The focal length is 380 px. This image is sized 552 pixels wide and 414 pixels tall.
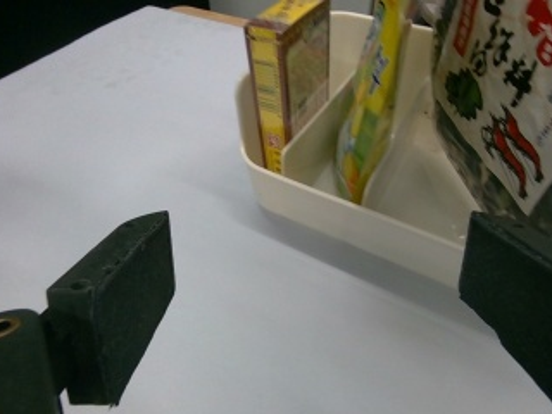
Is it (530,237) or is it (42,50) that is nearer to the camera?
(530,237)

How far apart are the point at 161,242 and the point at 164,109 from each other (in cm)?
30.4

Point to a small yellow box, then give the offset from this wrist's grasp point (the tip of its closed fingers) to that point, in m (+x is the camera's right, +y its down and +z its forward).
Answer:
(287,78), offset (-0.005, -0.080, 0.095)

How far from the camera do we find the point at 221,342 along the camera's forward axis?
8.29 inches

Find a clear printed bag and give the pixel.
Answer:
(542, 111)

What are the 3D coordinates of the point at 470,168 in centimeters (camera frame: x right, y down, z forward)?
(11.5, -2.3, 21.8)

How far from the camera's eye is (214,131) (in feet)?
1.112

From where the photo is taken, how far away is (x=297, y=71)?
213 millimetres

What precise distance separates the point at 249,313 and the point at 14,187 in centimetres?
22.2

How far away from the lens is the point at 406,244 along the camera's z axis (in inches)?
8.13

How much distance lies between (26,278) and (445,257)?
0.257 metres

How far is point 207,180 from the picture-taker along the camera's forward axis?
0.298 metres

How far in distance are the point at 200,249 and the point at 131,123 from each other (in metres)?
0.168

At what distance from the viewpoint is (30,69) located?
0.426m

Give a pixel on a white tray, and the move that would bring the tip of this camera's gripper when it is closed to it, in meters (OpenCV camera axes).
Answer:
(335, 211), offset (0.023, -0.006, 0.106)

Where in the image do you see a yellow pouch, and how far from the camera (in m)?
(364, 111), 0.190 m

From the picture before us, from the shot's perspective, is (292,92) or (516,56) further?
(292,92)

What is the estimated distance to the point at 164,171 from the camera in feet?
1.005

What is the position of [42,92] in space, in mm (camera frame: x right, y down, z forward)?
(-244, -120, 395)

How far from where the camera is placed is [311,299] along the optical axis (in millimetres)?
226

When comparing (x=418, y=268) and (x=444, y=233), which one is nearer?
(x=418, y=268)
